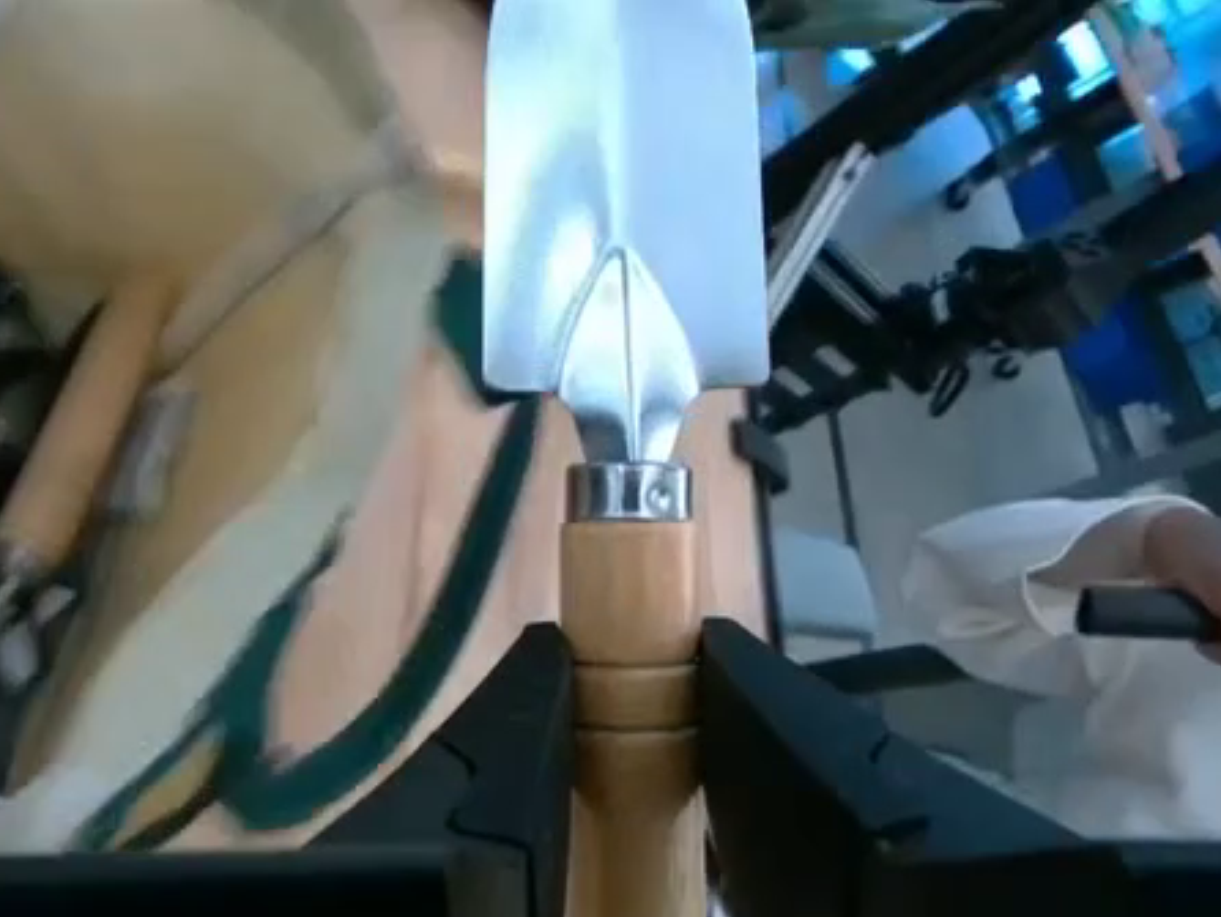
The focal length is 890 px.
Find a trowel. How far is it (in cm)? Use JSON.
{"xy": [625, 280], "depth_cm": 10.0}
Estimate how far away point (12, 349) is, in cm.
23.5
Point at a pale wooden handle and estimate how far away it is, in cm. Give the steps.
Location: (53, 494)
Endpoints: (24, 554), (158, 278)
Span in the image = √((158 − 24)² + (554 − 278)²) = 307 px
Physical span ≈ 7.5 cm
Distance = focal length × physical span / span in the image = 890 × 7.5 / 307 = 21.7 cm
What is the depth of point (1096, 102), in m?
3.288
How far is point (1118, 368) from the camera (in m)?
3.260
